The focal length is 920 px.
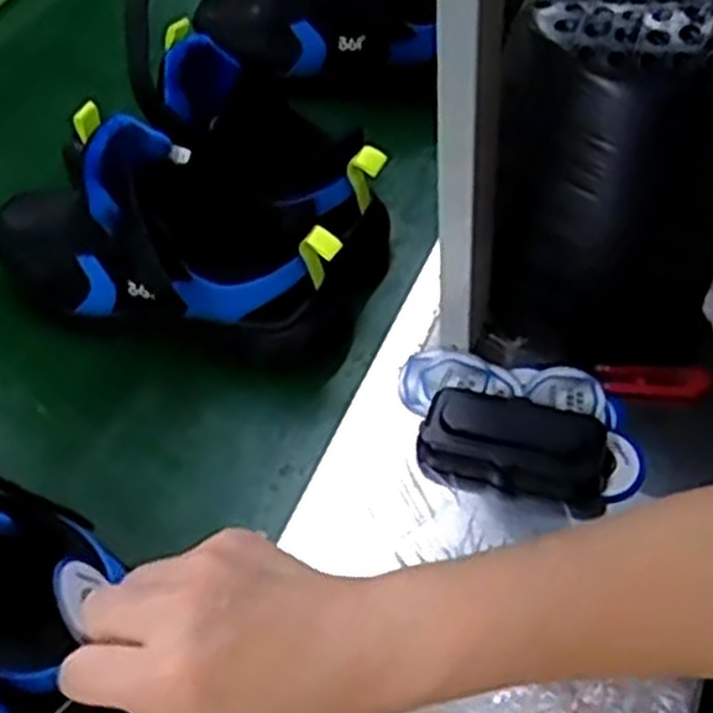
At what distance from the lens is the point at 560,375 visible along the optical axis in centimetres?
57.9

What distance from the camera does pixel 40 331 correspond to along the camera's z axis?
0.69 m

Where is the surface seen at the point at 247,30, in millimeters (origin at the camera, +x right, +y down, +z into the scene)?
(-99, -298, 835)

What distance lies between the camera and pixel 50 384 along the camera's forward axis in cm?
65.8

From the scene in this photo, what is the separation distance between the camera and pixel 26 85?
0.85 m

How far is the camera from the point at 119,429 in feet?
2.06

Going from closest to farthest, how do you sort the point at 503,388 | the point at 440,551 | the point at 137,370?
1. the point at 440,551
2. the point at 503,388
3. the point at 137,370

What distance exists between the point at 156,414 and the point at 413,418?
0.593ft

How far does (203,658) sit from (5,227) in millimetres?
477

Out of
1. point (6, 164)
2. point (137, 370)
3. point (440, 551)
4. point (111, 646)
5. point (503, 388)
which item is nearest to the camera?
point (111, 646)

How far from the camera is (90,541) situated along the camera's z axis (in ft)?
1.62

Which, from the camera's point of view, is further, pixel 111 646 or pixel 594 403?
pixel 594 403

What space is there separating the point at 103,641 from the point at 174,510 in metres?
0.23

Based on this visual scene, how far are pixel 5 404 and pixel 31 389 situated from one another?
0.067 ft

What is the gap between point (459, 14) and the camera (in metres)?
0.41

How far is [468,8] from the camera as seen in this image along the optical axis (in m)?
0.40

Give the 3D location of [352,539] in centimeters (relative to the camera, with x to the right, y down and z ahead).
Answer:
(-0.2, 10.8, 54.3)

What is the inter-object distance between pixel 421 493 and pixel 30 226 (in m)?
0.35

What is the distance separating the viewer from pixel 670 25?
48.3cm

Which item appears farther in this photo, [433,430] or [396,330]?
[396,330]

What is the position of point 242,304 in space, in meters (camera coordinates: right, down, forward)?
(-0.075, -0.034, 0.606)

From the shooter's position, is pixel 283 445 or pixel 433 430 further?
pixel 283 445

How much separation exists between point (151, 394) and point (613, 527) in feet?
1.20
